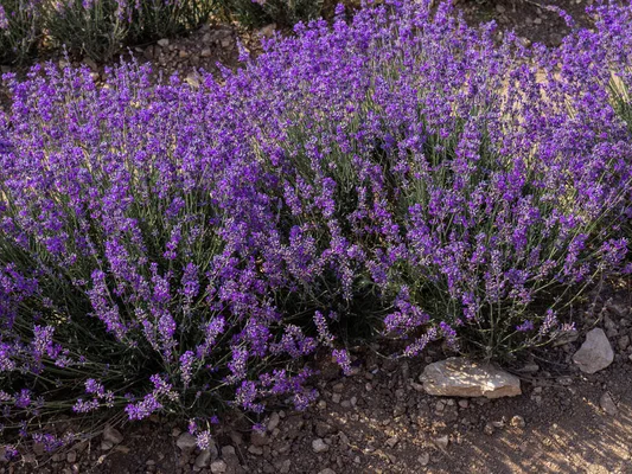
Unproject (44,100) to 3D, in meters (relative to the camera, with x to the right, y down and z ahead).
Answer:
(-1.19, -0.60, 3.55)

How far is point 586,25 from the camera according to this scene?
6.05 meters

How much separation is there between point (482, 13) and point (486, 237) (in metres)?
3.18

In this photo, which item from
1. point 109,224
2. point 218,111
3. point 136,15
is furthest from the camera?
point 136,15

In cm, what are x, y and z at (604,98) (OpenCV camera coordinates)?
(132, -63, 371)

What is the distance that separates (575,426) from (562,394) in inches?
6.0

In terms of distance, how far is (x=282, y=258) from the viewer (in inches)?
123

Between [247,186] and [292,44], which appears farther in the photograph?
[292,44]

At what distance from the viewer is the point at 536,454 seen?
310 cm

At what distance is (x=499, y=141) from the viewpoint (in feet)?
11.7

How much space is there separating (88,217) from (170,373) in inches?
36.5

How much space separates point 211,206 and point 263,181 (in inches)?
9.9

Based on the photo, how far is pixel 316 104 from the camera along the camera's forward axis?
359 cm

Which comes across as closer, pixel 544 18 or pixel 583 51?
pixel 583 51

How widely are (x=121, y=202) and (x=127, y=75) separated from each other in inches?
54.9

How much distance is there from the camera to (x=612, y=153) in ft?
10.8

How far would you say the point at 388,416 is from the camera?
3.23m

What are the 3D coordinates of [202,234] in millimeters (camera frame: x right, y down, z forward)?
(-445, -12, 3172)

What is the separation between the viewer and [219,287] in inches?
117

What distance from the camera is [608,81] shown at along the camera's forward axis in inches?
161

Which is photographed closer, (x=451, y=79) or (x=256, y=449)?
(x=256, y=449)

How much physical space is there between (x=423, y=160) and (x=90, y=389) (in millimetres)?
1533

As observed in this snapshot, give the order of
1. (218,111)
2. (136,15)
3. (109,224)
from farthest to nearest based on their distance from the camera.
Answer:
(136,15) → (218,111) → (109,224)
